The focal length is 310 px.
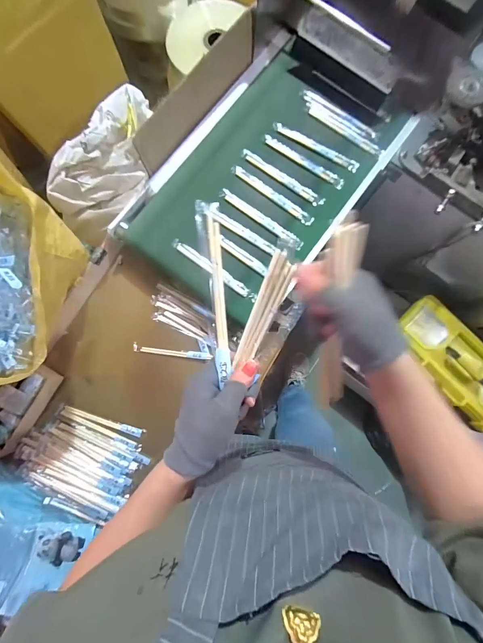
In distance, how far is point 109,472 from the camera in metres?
0.735

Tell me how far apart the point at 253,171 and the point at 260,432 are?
95.0 cm

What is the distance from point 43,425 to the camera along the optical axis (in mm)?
754

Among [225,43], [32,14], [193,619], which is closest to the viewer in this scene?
[193,619]

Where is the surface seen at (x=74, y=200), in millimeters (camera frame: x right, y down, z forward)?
(-510, -370, 957)

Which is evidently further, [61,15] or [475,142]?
[61,15]

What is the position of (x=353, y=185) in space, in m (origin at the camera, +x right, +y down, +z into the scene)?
(0.269, -0.327, 0.753)

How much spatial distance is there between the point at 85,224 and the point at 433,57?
103.6 cm

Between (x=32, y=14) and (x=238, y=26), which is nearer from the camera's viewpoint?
(x=238, y=26)

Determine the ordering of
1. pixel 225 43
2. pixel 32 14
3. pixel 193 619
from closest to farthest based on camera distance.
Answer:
pixel 193 619 < pixel 225 43 < pixel 32 14

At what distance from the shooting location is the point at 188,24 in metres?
1.164

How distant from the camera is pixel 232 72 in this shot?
29.80 inches

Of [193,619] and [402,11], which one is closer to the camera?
[193,619]

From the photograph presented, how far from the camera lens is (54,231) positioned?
2.049 feet

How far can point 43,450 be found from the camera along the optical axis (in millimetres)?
733

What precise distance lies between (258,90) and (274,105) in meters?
0.051

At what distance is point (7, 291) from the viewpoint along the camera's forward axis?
1.830 ft

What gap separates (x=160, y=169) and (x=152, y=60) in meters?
1.034

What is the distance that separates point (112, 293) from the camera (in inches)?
32.08

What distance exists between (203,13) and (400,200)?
99.3 cm

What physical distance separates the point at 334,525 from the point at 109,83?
1.369m

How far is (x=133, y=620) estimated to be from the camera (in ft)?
0.661

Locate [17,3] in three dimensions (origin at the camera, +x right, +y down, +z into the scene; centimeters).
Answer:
(-54.5, -77.7, 76.5)
